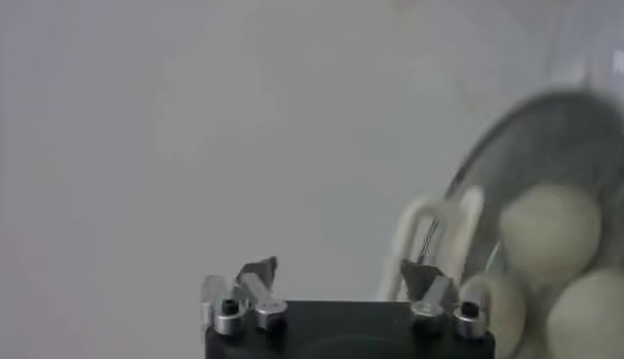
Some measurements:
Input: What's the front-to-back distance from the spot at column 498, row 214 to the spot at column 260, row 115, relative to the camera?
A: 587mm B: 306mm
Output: B
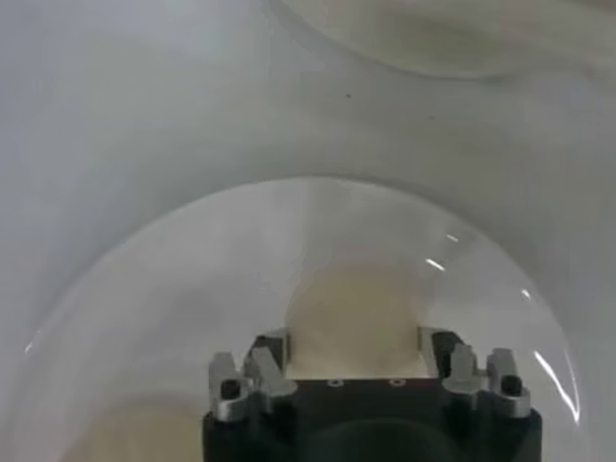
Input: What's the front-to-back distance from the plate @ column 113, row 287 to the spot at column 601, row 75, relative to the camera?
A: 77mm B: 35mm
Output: B
